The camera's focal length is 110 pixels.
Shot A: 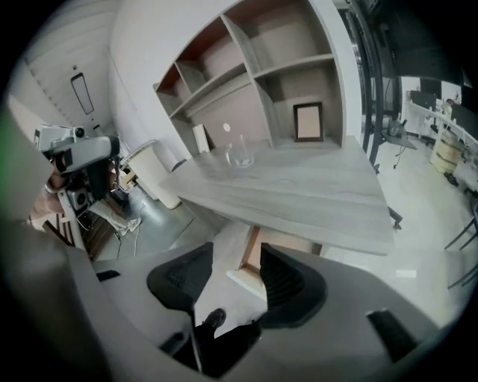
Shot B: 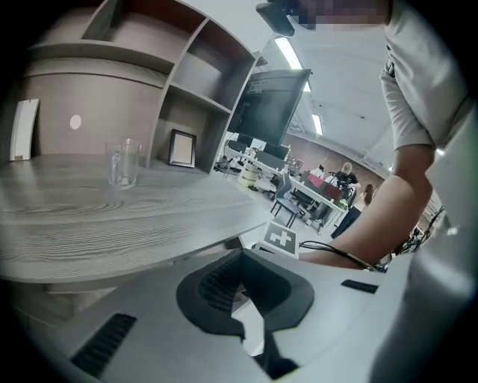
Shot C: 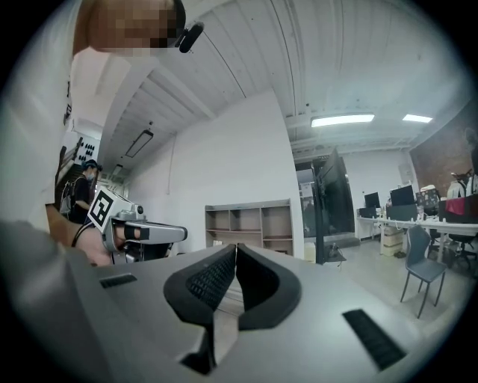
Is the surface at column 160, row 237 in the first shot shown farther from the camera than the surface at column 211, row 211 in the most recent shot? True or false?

False

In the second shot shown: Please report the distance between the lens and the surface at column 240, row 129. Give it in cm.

97.9

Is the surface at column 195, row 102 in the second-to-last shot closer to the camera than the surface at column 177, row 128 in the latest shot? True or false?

True

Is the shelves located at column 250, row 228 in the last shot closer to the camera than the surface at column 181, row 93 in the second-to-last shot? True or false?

False

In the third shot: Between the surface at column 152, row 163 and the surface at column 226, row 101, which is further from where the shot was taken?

surface at column 152, row 163

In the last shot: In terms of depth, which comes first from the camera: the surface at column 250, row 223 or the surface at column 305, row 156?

surface at column 250, row 223

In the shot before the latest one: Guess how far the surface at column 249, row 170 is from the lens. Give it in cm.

305.2

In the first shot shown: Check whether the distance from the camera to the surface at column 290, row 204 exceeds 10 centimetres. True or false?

True

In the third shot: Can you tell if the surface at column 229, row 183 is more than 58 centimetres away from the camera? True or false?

True

